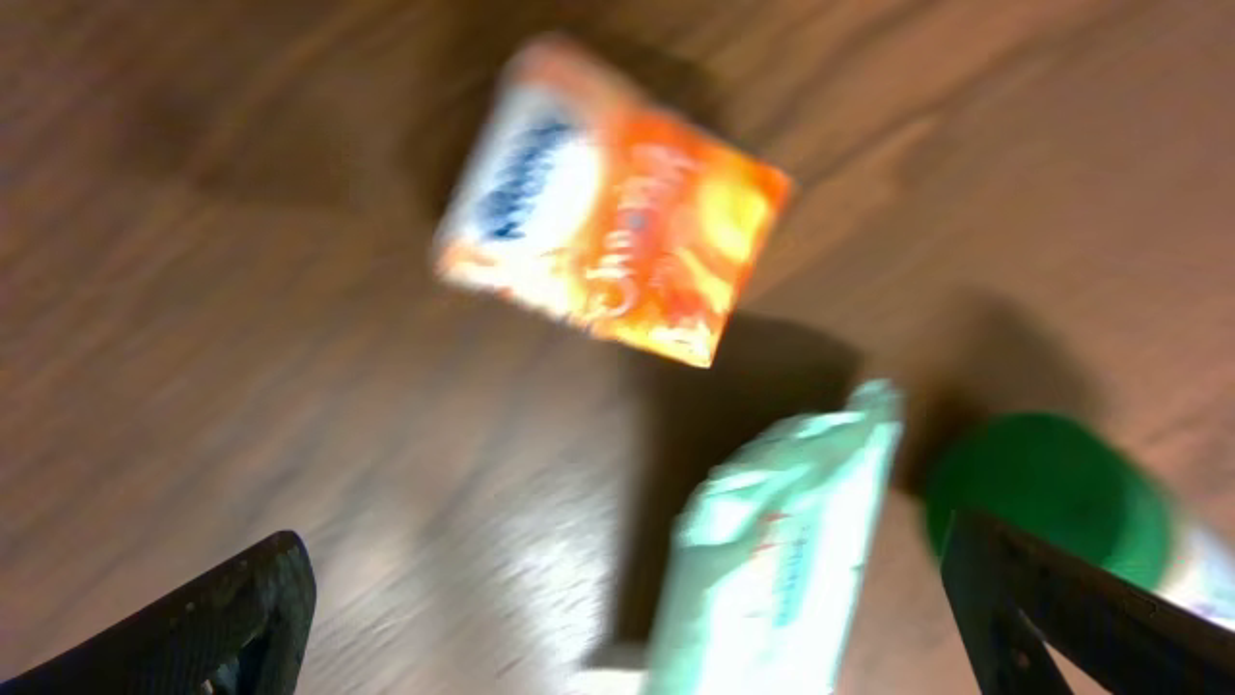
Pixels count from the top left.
(1) I'm curious how wide the orange packet at pixel (608, 201) is. A rough figure will do. Tell me briefly.
Solution: Around 7 centimetres across.
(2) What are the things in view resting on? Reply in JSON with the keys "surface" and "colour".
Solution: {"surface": "wood-like surface", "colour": "brown"}
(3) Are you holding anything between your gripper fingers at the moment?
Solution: No, my fingers are apart and not gripping anything.
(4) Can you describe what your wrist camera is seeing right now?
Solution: I'm looking down at a brown, wood-like surface between two dark gripper fingers. An orange and white packet lies near the top, with a pale green packet below it and something with a round green end to the right. The view is rather blurry.
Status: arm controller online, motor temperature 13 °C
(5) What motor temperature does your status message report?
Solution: The reported motor temperature is 13 °C.
